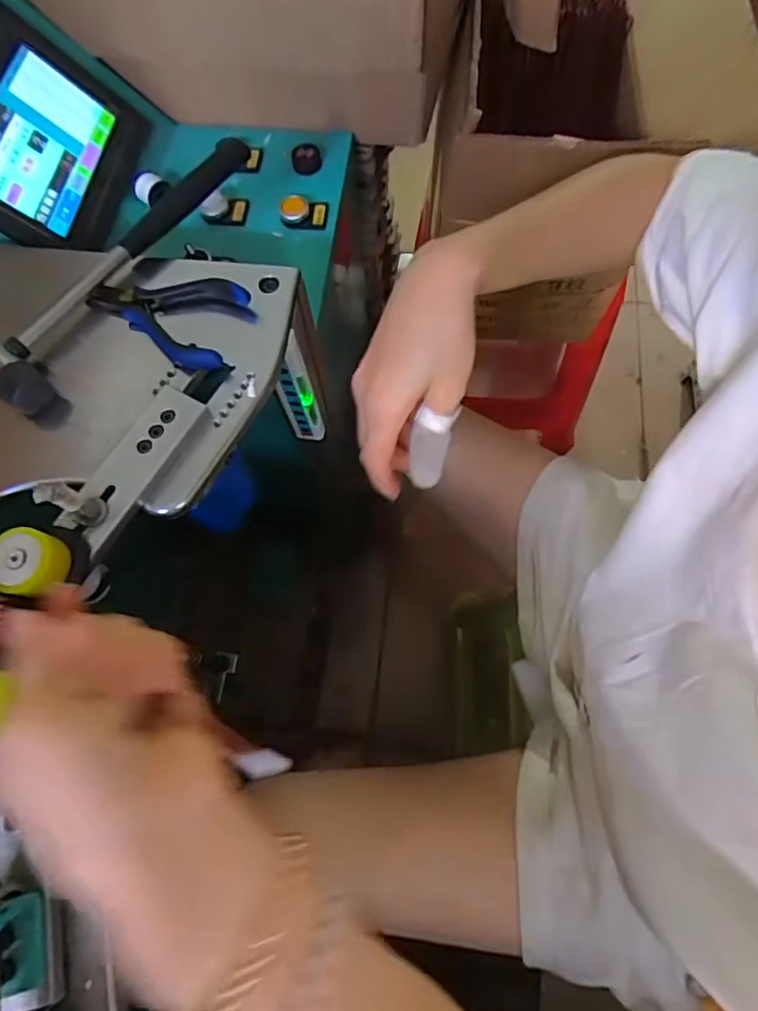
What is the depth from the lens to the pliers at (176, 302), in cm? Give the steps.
Opposite edges: (88, 305), (251, 296)
Physical span across the line of sight ≈ 11.6 cm
Span in pixels = √((251 - 88)² + (305 - 296)²) = 163 px
Focal length ≈ 570 px
Distance from the camera = focal length × physical span / span in pixels = 570 × 11.6 / 163 = 40.6 cm
